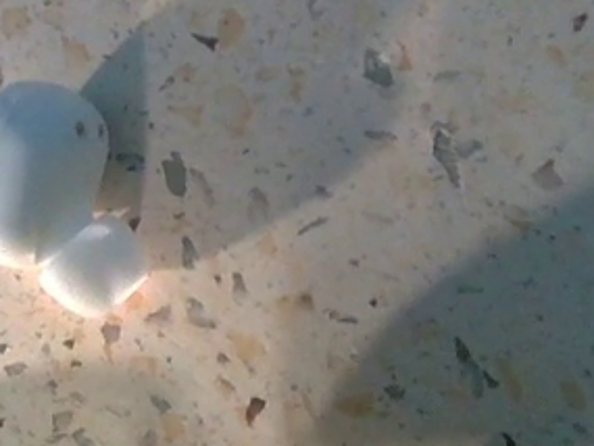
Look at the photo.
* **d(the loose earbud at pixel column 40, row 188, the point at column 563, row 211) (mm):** 56
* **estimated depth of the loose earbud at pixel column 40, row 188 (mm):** 86
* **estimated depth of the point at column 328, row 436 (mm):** 97
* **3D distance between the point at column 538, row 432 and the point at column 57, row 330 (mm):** 59
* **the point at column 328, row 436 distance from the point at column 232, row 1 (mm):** 52
